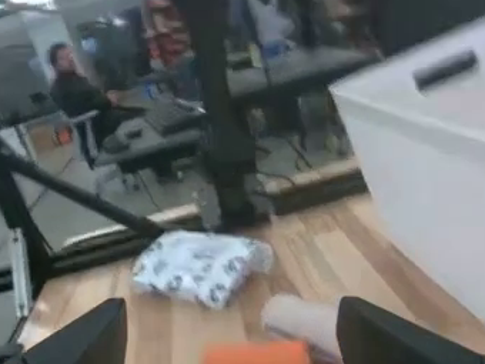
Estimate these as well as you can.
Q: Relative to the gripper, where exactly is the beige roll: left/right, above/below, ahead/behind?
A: right 10.1 centimetres, down 18.9 centimetres, forward 31.6 centimetres
